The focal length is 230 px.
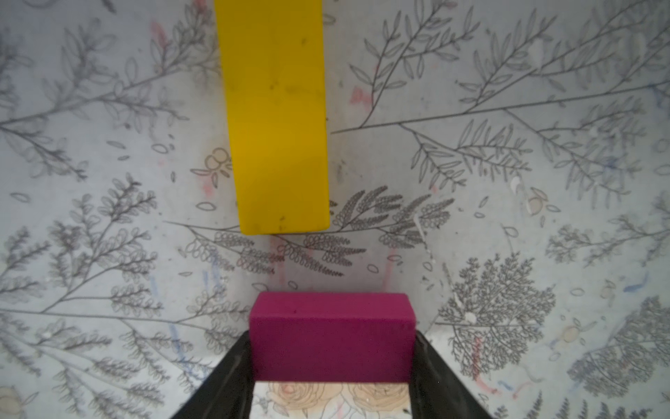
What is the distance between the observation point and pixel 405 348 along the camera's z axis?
0.087 meters

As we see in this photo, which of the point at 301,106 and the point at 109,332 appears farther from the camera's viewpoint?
the point at 109,332

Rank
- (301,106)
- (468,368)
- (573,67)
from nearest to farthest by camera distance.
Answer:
(301,106), (573,67), (468,368)

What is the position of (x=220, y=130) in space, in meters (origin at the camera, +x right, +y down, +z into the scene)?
(-0.040, -0.026, 0.084)

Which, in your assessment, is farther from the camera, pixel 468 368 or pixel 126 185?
pixel 468 368

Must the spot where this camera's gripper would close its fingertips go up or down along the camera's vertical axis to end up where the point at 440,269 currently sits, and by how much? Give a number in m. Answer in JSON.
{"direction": "up", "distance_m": 0.026}

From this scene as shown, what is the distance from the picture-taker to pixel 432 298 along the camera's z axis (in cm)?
10.7

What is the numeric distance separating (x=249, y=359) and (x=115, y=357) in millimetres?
61

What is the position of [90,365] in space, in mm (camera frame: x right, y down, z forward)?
(-99, 60, 96)

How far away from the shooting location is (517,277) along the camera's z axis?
0.110m

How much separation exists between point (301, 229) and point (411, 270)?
2.16 inches

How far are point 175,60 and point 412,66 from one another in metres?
0.082

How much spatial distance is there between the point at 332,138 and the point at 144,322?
0.102m

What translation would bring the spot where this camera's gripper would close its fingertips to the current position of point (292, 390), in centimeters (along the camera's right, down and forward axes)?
(-1.9, 2.9, 1.5)

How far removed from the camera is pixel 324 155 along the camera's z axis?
75 millimetres

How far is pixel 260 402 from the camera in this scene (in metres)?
0.109

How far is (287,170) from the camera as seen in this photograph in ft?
0.244

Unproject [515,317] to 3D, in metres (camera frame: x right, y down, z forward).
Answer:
(0.090, 0.049, 0.115)

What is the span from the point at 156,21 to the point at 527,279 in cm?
17.6

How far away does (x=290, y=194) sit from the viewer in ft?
0.249

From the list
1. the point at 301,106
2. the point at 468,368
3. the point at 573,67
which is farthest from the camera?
the point at 468,368

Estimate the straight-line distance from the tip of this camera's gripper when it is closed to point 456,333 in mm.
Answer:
62

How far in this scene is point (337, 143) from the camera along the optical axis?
89 mm

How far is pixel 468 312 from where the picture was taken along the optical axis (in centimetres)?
11.1

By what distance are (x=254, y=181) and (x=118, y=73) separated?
0.056 m

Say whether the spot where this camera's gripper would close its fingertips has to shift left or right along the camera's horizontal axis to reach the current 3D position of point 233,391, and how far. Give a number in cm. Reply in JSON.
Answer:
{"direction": "left", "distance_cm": 3.1}

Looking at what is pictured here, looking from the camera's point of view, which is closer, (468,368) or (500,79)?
(500,79)
